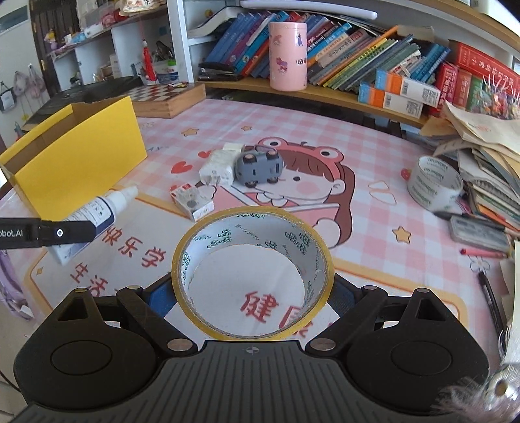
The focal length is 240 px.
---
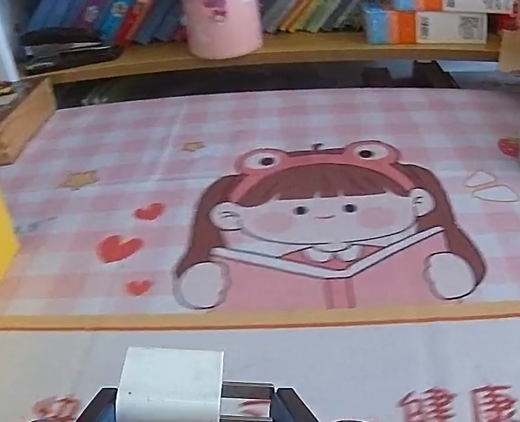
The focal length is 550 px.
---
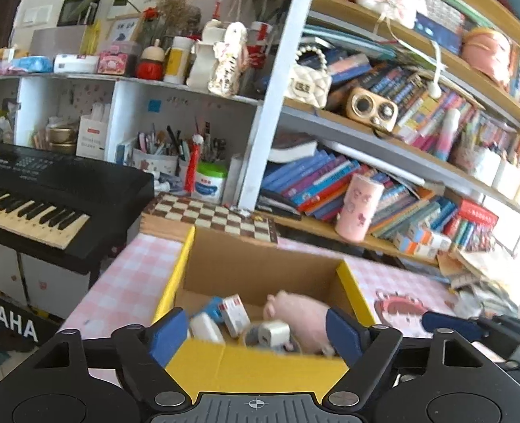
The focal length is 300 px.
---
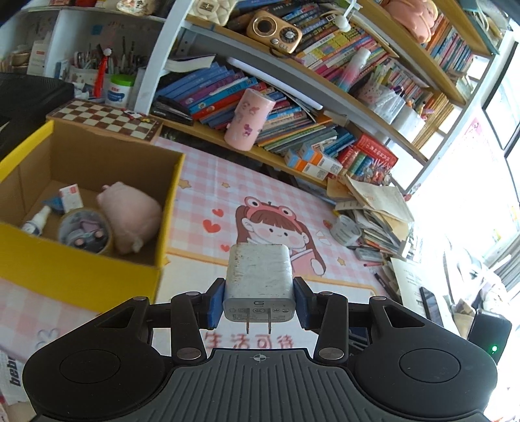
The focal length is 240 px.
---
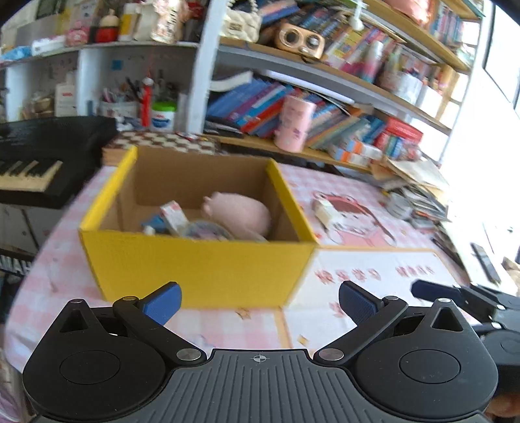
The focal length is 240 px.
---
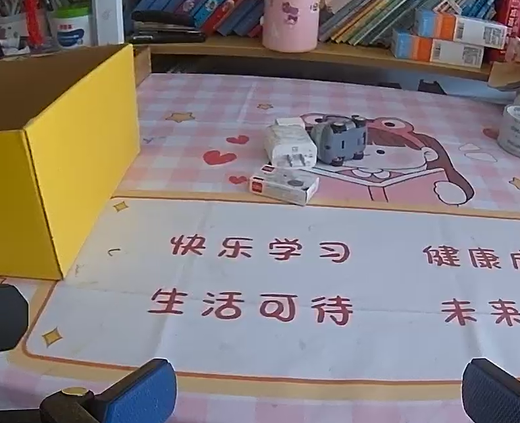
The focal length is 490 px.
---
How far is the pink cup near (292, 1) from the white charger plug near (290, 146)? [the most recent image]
approx 328 millimetres

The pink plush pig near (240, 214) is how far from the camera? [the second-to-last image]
It's roughly 342 millimetres from the lens.

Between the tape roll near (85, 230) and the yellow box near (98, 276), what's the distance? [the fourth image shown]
roughly 114 millimetres

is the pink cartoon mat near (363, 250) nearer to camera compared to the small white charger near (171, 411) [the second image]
No

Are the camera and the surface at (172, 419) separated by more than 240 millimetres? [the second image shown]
No

